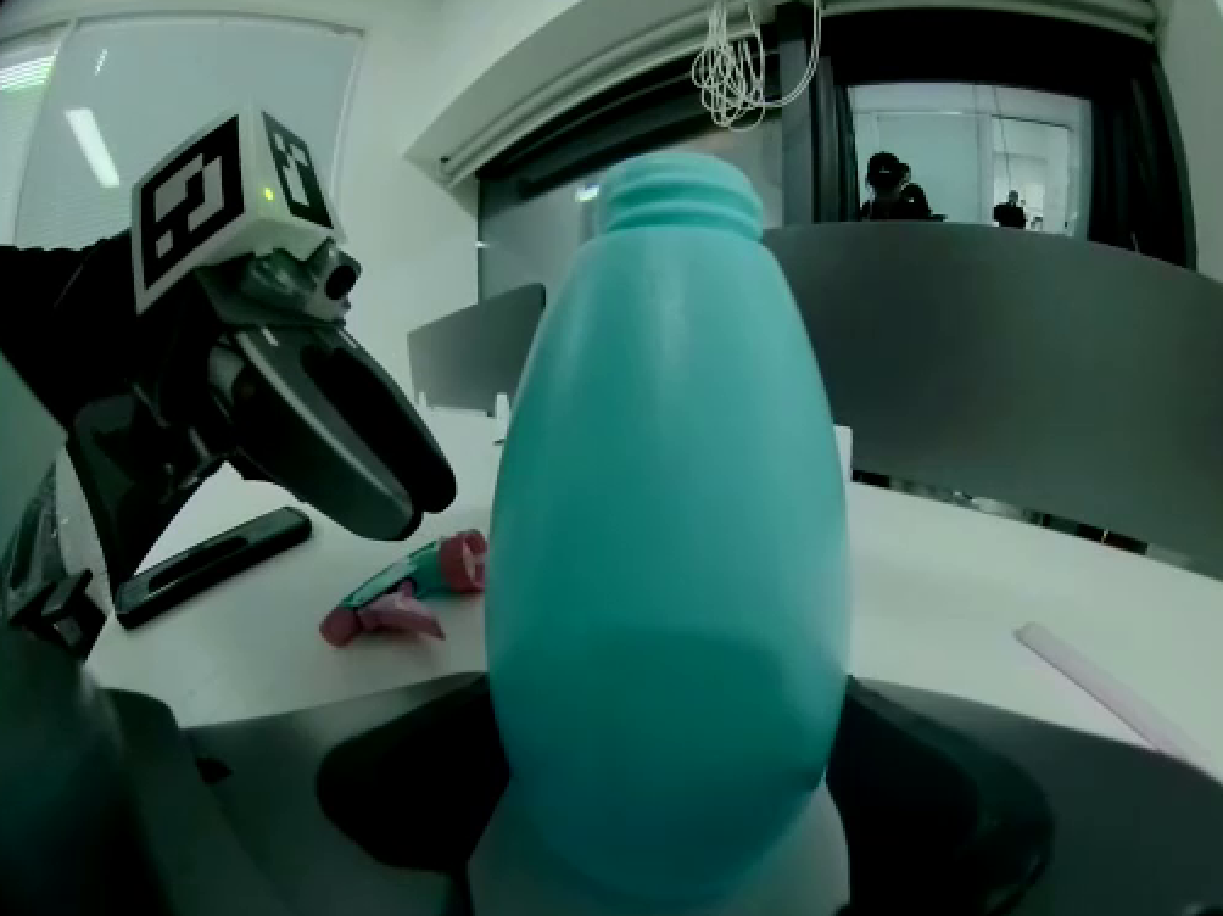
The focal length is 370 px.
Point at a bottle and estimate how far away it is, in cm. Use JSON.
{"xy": [668, 571], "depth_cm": 5.1}
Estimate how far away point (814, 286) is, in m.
0.31
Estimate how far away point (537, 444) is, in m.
0.06
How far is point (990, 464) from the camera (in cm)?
26.3
